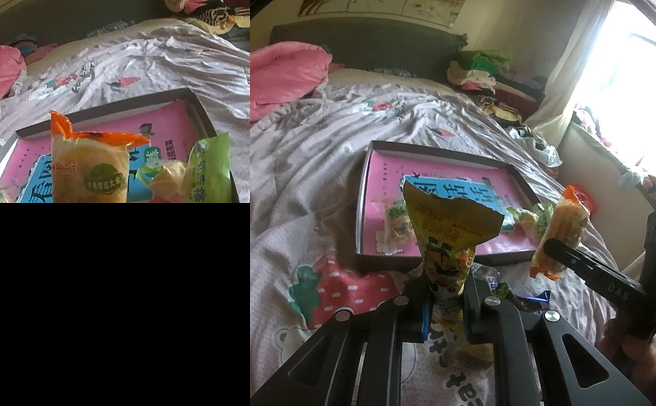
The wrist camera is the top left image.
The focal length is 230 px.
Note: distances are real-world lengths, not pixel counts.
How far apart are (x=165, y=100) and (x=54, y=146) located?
0.842ft

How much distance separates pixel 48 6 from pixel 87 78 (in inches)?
69.11

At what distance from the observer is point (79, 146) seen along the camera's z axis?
90mm

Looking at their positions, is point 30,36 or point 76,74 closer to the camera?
point 76,74

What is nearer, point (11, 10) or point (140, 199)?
point (140, 199)

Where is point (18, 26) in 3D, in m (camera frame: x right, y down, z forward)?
(-1.007, -0.839, 2.039)

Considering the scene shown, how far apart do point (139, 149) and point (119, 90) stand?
9.10 inches

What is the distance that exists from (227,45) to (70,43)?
4.845ft

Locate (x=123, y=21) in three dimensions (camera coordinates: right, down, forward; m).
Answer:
(0.011, -0.721, 1.920)

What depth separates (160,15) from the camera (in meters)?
1.938

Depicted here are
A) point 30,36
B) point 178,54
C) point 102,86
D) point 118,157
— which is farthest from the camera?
point 30,36

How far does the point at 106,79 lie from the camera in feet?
1.863

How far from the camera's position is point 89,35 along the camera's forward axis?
6.028ft

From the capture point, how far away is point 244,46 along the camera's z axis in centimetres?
135.7

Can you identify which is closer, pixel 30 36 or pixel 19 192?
pixel 19 192

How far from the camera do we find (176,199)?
0.177 m

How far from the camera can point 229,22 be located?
136.3 cm

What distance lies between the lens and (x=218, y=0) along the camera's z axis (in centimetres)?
140.6

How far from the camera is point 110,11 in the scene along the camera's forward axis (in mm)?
1958

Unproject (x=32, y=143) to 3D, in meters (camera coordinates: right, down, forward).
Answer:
(-0.157, 0.068, 0.355)

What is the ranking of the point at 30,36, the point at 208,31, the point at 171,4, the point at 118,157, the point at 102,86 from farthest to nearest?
1. the point at 30,36
2. the point at 171,4
3. the point at 208,31
4. the point at 102,86
5. the point at 118,157

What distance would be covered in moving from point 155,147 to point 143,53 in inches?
20.35

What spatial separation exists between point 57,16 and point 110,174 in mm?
2183
